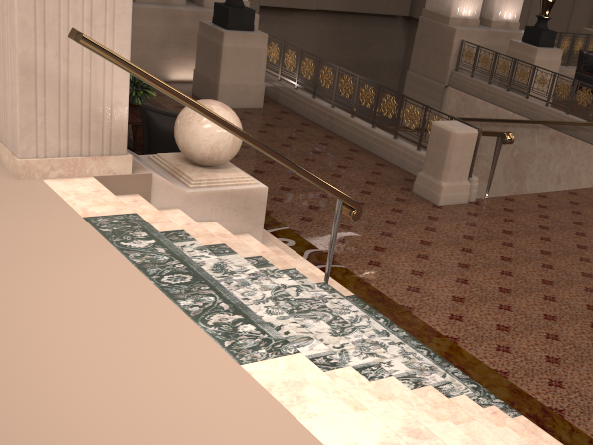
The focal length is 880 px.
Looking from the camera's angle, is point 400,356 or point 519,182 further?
point 519,182

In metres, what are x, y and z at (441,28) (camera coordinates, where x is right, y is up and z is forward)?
(2.56, 3.35, 15.89)

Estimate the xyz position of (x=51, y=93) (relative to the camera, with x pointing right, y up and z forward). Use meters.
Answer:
(-1.47, 0.76, 5.64)

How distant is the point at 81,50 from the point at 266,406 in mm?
2945

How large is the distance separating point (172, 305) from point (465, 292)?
3.71m

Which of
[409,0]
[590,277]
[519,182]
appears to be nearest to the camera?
[590,277]

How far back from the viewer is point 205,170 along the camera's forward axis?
6733mm

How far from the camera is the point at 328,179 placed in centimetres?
986

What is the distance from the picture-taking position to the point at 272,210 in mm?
8676

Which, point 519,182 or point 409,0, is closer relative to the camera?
point 519,182

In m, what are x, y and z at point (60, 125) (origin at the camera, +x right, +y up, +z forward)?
(-1.45, 0.58, 5.74)

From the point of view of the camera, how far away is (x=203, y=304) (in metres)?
4.41

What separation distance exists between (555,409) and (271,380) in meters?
2.78

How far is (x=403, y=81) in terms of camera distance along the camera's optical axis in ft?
81.5

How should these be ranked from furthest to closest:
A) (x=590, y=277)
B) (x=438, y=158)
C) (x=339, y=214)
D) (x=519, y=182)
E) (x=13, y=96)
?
(x=519, y=182), (x=438, y=158), (x=590, y=277), (x=339, y=214), (x=13, y=96)

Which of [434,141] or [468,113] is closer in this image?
[434,141]

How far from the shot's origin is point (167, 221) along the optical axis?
5770mm

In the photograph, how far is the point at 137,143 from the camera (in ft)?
31.0

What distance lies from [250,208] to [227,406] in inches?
129

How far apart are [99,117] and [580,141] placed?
9526mm

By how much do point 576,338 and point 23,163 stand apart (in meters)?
4.29

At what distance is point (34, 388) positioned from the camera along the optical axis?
3522 mm

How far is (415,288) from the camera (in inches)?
290
